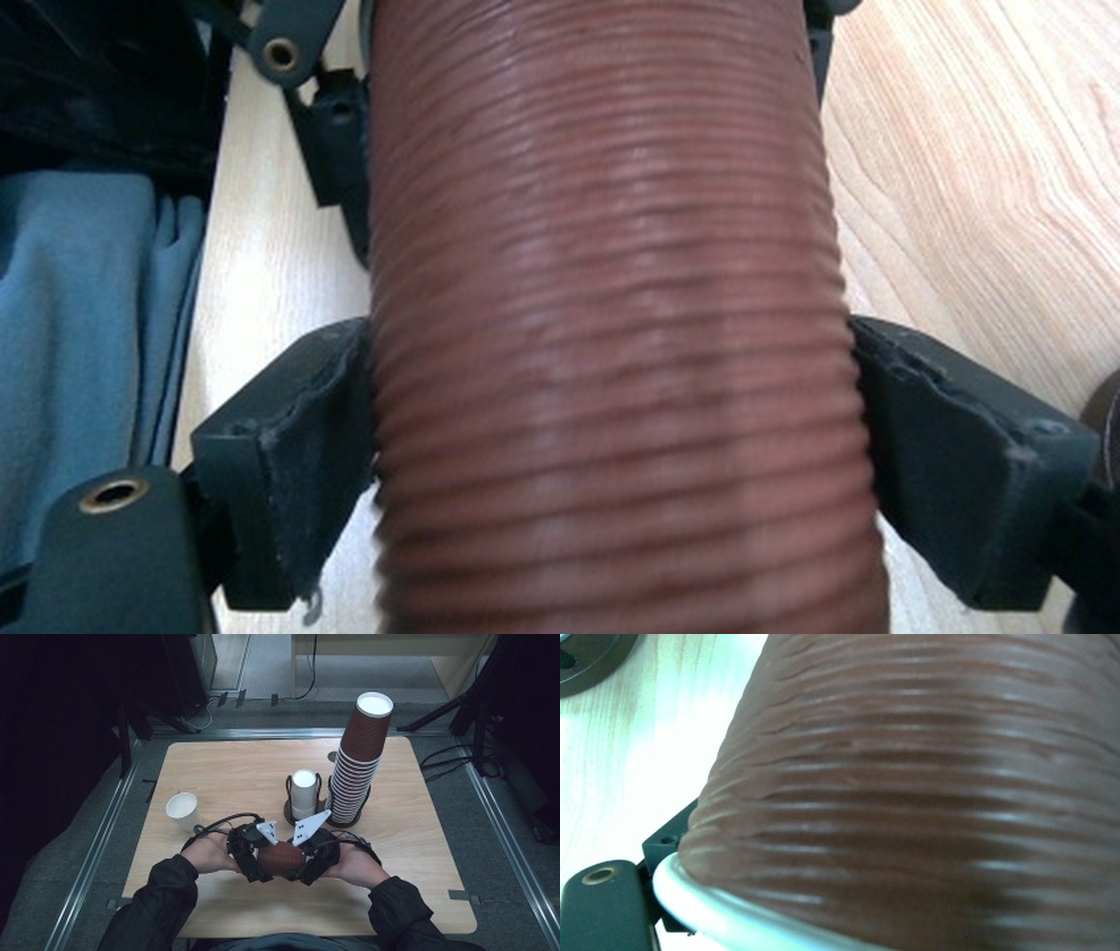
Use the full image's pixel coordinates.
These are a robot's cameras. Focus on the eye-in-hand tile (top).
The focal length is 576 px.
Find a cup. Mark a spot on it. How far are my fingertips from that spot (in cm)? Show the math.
Where the fingertips would meet: at (603, 350), depth ≈ 11.2 cm
Cup: at (608, 328), depth ≈ 5.8 cm
Ahead = object depth - fingertip depth = 5.8 - 11.2 = -5.4 cm
Right of the fingertips ≈ -0.4 cm
Down from the fingertips ≈ -0.5 cm
Total distance = sqrt(ahead^2 + right^2 + down^2) = sqrt((-5.4)^2 + (-0.4)^2 + (-0.5)^2) = 5.4 cm
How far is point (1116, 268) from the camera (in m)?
0.186
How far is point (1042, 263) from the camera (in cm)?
18.9
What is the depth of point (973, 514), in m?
0.066
